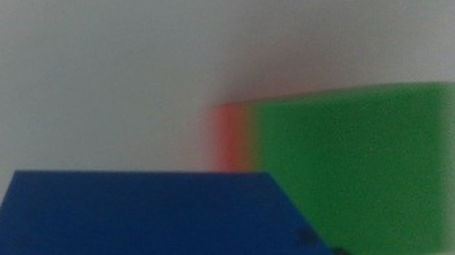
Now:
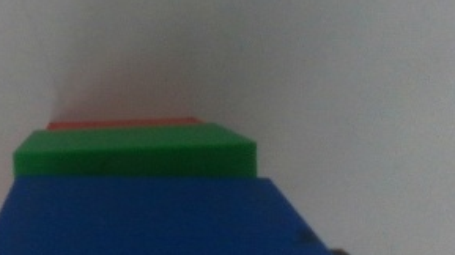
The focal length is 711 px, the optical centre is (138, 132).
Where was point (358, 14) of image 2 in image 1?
out of view
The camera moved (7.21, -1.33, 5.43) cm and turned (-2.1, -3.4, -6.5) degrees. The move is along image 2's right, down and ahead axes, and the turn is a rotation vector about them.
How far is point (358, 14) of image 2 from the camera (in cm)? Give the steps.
Same point in image 1: out of view, so can't triangulate
Depth ≈ 23.5 cm
